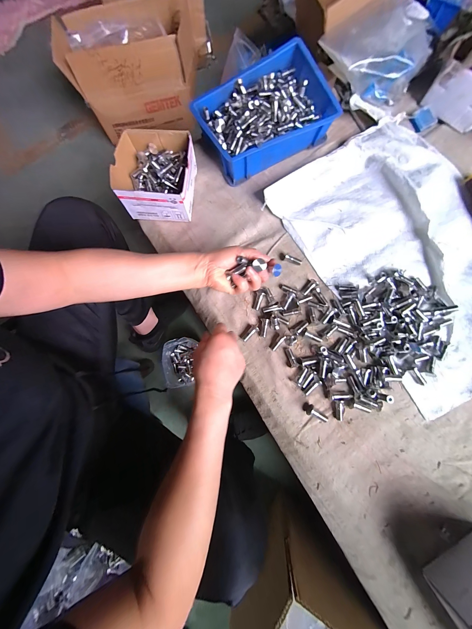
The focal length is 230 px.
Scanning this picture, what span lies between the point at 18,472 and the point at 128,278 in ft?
0.760

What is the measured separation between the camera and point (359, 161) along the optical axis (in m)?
0.504

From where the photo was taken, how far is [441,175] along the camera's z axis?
46.6 cm

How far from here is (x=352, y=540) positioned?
362mm

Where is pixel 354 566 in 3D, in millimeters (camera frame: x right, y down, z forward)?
(190, 407, 364)

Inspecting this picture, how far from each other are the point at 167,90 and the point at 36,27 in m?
1.110

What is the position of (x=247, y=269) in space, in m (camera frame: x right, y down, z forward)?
(0.017, -0.068, 0.341)

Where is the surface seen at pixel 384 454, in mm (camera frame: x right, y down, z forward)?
(252, 237, 382)

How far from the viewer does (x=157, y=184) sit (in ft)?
1.510

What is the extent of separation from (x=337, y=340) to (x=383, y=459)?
208 mm

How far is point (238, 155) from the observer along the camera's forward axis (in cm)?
43.9

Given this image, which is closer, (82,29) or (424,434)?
(424,434)

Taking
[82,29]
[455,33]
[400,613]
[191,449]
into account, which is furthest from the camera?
[82,29]

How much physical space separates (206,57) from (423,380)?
143.6 cm

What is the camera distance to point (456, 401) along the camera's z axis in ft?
1.284

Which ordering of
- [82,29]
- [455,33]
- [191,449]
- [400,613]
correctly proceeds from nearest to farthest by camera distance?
[191,449] → [400,613] → [455,33] → [82,29]

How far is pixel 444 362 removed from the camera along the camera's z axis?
15.94 inches

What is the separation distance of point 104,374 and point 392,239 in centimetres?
63.3

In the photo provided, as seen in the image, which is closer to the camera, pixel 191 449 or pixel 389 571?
pixel 191 449

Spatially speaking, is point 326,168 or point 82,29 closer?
point 326,168

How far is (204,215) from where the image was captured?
49.0cm

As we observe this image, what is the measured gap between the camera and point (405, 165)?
1.571ft

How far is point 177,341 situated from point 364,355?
0.410m
